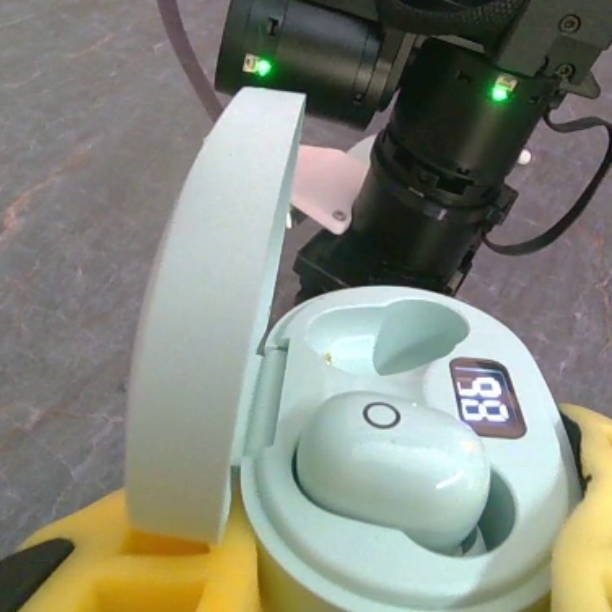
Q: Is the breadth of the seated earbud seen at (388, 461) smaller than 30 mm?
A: yes
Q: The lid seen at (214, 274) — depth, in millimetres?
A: It's roughly 60 mm from the lens.
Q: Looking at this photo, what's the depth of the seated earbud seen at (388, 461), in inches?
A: 2.7 in or so.
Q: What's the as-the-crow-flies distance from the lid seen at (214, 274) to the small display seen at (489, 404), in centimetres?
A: roughly 4.1 cm
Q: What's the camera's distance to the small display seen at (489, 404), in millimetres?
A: The camera is 83 mm from the small display seen at (489, 404).
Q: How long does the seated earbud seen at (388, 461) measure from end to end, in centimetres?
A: Looks like 2.2 cm.
